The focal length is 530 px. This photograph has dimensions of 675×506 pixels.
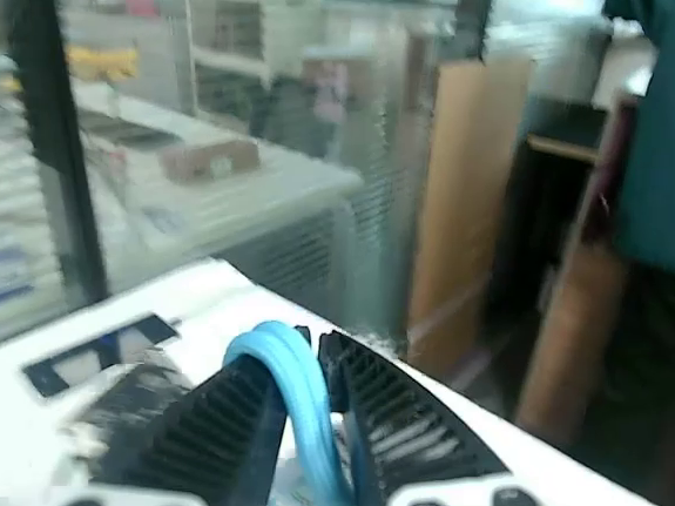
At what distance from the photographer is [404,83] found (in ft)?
3.463

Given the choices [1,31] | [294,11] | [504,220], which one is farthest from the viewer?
[504,220]

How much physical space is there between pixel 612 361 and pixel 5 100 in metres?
1.114

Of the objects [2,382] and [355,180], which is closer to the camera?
[2,382]

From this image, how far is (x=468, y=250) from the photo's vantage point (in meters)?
1.505

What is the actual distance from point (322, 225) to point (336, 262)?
0.105m

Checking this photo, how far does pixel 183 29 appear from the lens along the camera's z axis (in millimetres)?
681

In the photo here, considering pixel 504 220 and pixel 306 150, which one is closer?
pixel 306 150

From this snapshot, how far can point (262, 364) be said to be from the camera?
12.0 cm

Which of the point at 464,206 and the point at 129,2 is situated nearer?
the point at 129,2

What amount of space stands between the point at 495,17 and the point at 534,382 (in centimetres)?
87.6

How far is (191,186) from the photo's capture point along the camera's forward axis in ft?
2.575

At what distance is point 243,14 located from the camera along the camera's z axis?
2.426ft

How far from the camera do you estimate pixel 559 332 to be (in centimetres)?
125.5

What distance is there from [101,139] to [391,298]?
82.9 centimetres

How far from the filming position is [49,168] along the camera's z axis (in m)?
0.625

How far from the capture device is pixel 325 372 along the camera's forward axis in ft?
0.402

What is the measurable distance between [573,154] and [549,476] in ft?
3.831

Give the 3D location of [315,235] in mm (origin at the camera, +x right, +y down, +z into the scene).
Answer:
(-43, -34, 1028)

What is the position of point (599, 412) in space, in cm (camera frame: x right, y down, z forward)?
(55.3, 33.7, 114.4)

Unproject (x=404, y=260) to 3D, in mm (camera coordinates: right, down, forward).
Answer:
(164, 17, 1306)

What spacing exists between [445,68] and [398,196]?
278mm

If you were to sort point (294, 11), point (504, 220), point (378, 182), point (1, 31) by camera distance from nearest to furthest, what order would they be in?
1. point (1, 31)
2. point (294, 11)
3. point (378, 182)
4. point (504, 220)
